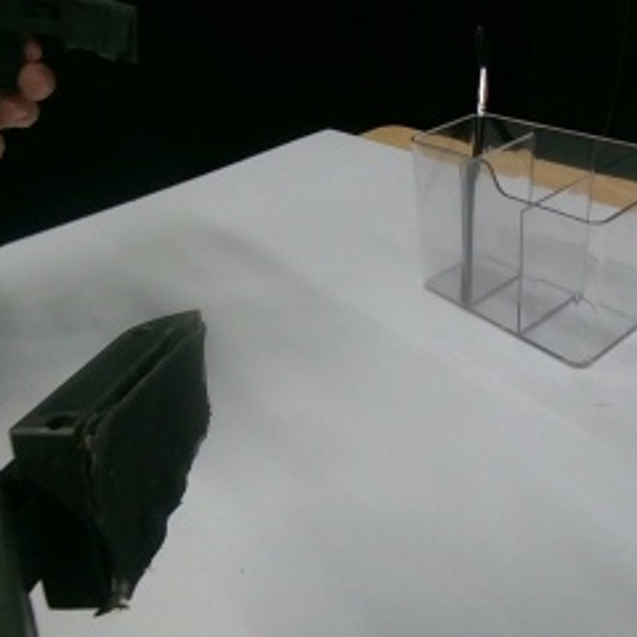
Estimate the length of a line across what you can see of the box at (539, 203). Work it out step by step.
Actual span ≈ 11.3 cm
Edges: (484, 316), (575, 133)
Span in the image = √((575 − 484)² + (316 − 133)²) = 204 px
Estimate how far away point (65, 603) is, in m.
0.073
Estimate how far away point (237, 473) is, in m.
0.273
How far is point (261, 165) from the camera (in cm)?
61.7
